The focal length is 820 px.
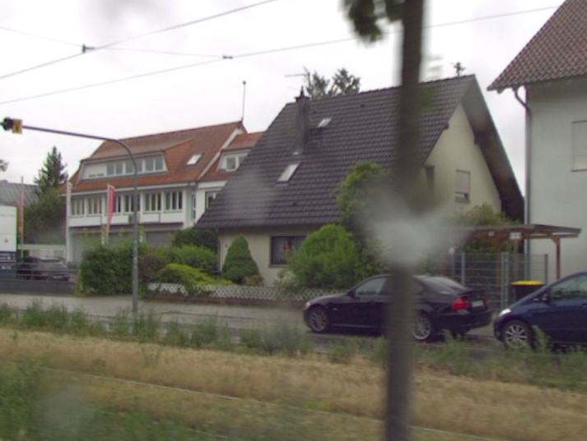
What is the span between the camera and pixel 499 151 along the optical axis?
35530 millimetres

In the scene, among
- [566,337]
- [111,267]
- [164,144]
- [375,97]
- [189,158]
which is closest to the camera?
[566,337]

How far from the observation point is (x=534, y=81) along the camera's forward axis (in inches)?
990

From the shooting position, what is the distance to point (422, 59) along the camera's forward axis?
2.74 m

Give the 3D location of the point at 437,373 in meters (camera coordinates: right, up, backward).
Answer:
(2.03, -2.09, -11.53)

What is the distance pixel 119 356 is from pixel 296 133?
83.2ft

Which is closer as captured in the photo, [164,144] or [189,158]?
[189,158]

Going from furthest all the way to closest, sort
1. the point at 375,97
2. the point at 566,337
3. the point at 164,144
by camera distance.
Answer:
the point at 164,144 > the point at 375,97 > the point at 566,337

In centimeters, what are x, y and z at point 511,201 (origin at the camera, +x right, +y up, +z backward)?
(974, 79, -3688)

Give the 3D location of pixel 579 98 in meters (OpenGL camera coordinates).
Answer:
(8.59, 3.57, -24.93)

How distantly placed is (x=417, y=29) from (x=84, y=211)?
74651mm

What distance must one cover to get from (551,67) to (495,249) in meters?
5.75

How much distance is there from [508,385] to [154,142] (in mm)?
67387

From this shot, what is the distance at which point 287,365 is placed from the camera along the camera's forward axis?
12.1 metres

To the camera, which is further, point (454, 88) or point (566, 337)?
point (454, 88)

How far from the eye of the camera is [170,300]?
2924cm

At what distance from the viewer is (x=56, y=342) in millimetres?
15797

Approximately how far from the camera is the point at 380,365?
1195 centimetres

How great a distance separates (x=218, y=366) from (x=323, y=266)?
44.6 ft

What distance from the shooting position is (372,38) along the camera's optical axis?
3.42m

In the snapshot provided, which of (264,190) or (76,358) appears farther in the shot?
(264,190)

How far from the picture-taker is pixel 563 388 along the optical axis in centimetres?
986

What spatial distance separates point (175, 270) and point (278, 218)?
200 inches
